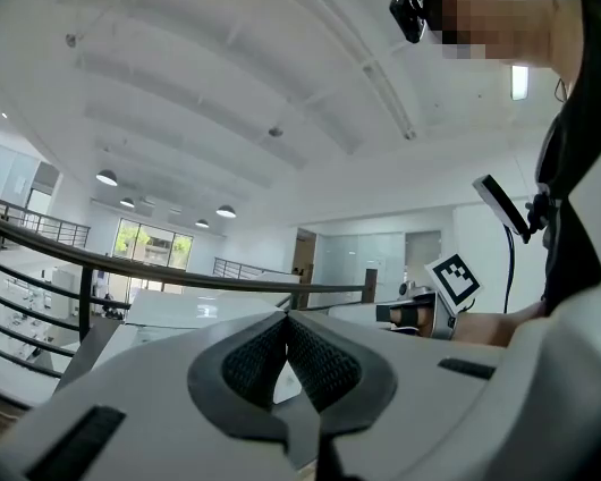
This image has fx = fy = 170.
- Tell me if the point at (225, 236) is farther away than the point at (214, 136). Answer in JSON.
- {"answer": true}
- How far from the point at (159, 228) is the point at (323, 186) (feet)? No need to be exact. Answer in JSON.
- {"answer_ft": 20}
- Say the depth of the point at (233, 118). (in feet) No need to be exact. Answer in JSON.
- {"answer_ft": 9}
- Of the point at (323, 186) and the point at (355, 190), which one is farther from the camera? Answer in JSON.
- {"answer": "point at (323, 186)"}
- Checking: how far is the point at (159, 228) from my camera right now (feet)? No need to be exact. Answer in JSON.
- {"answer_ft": 17}
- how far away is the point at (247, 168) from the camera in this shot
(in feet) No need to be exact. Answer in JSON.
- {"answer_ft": 15}
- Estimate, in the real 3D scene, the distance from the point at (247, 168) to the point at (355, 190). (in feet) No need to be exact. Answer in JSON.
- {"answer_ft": 10}
